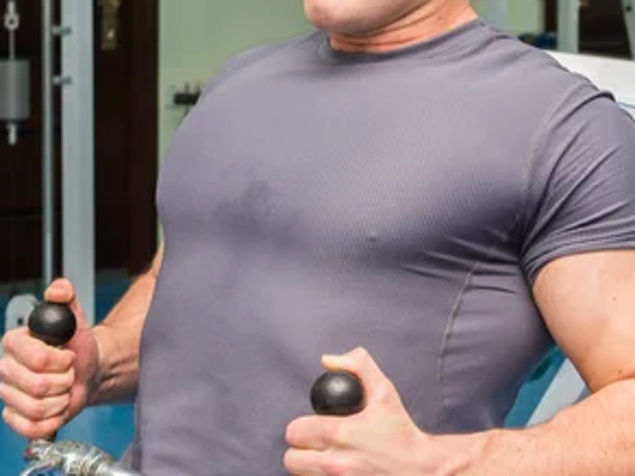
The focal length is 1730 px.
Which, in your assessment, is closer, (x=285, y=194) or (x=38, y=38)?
(x=285, y=194)

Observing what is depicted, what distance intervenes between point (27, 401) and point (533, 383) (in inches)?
139

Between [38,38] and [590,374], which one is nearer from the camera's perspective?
[590,374]

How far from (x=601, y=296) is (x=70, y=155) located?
11.3 ft

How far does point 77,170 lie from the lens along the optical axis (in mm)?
4697

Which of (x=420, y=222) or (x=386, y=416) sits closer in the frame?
(x=386, y=416)

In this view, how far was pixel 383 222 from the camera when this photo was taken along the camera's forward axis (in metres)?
1.46

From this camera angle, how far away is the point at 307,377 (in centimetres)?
147

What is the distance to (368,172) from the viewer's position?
1.48 meters

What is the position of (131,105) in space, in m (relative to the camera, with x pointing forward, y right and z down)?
(6.47, -0.70, -0.50)

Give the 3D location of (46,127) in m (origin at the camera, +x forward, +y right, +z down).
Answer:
(4.87, -0.77, -0.31)

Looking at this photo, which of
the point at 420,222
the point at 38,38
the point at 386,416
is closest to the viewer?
the point at 386,416

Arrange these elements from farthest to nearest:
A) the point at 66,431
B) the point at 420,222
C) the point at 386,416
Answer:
the point at 66,431 → the point at 420,222 → the point at 386,416

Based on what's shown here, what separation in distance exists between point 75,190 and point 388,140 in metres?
3.29

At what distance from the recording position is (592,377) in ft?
4.55

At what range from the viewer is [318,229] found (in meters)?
1.48

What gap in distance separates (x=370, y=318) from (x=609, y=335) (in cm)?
21

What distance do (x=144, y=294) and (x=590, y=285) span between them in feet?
1.80

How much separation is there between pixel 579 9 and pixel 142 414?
17.0ft

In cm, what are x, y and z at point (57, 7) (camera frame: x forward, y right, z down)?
(609, -92, -82)

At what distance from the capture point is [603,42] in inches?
260

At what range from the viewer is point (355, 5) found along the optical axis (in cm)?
153

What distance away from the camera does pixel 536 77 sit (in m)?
1.50
